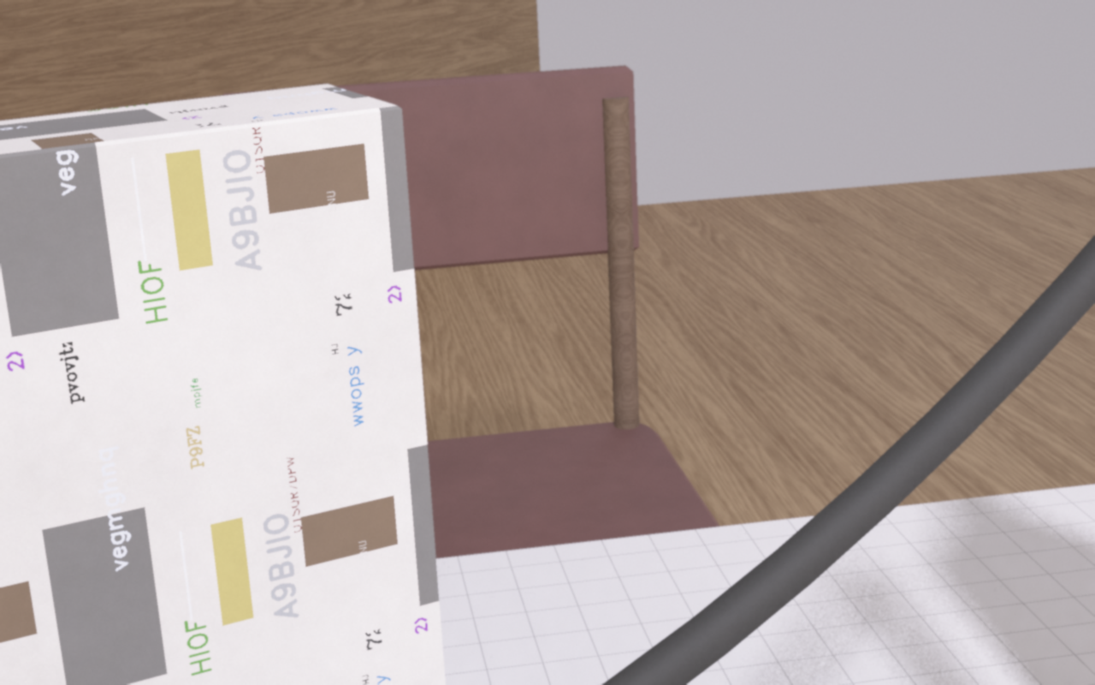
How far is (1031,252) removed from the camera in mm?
4131

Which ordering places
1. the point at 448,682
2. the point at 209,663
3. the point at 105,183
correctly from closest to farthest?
the point at 105,183 → the point at 209,663 → the point at 448,682

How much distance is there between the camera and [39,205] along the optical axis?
0.362 metres

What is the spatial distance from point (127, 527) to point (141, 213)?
7.9 centimetres

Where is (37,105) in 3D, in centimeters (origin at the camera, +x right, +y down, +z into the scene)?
(-132.4, -61.4, 407.6)

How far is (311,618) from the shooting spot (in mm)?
421

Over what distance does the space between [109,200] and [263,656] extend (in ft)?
0.423

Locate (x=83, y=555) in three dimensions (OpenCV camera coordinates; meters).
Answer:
(-0.115, 0.052, 0.388)

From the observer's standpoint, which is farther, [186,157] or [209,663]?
[209,663]

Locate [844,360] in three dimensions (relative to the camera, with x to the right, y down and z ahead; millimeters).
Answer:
(634, 39, 3349)

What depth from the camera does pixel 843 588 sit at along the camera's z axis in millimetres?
762

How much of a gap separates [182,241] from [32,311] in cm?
3.8

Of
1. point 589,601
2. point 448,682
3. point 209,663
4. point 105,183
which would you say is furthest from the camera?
point 589,601

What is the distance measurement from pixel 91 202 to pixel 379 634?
0.470 feet

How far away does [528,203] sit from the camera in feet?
5.370

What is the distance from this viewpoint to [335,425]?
1.347ft

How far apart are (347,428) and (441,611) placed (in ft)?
1.193

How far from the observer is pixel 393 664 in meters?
0.436

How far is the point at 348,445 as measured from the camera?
1.357 feet

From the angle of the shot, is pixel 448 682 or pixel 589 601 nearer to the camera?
pixel 448 682

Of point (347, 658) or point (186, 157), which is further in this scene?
point (347, 658)

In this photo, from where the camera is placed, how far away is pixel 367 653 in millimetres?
432

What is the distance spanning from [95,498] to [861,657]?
0.413 meters
